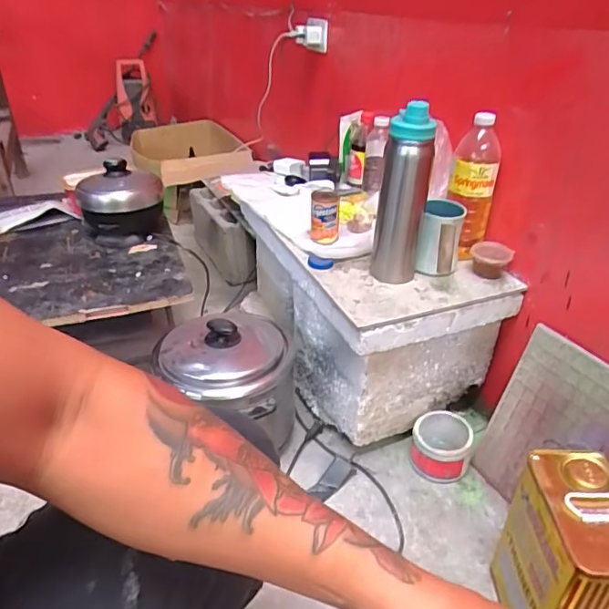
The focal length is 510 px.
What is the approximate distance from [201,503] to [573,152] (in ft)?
2.58

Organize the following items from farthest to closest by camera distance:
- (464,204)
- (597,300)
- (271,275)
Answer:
(271,275)
(464,204)
(597,300)

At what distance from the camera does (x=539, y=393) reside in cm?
84.1

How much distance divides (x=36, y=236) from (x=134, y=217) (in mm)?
221

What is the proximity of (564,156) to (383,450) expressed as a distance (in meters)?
0.60

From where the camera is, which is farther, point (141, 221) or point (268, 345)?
point (141, 221)

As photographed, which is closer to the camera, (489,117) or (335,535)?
(335,535)

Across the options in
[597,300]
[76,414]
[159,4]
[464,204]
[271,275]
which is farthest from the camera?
[159,4]

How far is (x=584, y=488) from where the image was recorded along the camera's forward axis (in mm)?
622

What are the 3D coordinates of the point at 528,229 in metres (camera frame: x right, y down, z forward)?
(0.377, -0.127, 0.865)

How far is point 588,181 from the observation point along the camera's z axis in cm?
76.9

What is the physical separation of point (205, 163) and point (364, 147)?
83.2 centimetres

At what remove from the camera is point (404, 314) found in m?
0.80

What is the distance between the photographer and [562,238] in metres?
0.81

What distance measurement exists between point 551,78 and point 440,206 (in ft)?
0.82

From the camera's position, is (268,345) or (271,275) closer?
(268,345)

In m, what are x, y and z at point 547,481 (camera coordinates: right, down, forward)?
(0.299, 0.218, 0.631)

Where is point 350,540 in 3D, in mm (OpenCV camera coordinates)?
(27, 136, 296)

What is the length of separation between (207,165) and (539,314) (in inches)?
50.99

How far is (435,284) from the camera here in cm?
87.2

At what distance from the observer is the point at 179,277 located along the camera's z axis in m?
0.99

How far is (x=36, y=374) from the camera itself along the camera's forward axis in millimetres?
267

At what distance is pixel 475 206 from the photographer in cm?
87.2
